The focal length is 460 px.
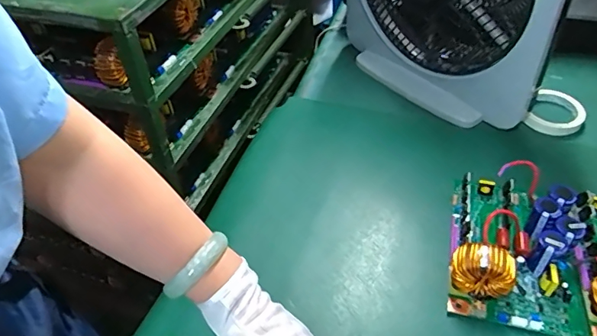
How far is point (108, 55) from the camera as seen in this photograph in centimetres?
58.9

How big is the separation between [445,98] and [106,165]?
0.55m

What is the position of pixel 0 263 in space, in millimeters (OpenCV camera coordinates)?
(-192, 61, 307)

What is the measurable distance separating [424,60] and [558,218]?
345 millimetres

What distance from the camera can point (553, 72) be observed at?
0.80 m

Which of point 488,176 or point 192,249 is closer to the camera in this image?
point 192,249

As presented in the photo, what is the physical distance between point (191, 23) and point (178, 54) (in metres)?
0.07

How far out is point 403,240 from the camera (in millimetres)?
575

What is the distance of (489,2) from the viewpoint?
604 mm

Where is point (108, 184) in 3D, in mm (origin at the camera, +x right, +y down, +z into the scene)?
(-144, 12, 355)

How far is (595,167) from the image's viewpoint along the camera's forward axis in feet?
2.11

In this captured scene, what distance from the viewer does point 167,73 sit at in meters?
0.65

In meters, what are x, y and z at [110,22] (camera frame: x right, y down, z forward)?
(-0.208, -0.162, 0.510)

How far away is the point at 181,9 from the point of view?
2.248ft

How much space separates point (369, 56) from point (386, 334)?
1.645 feet

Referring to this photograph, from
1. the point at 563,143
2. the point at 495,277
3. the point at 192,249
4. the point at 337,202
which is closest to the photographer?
the point at 192,249

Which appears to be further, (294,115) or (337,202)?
(294,115)

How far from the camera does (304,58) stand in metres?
1.05

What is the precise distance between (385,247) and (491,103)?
304mm

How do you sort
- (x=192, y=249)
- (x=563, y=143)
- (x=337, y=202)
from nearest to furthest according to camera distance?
1. (x=192, y=249)
2. (x=337, y=202)
3. (x=563, y=143)

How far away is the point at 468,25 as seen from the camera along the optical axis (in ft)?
2.11

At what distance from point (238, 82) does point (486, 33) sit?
1.383 ft

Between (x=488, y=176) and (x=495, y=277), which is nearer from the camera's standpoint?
(x=495, y=277)
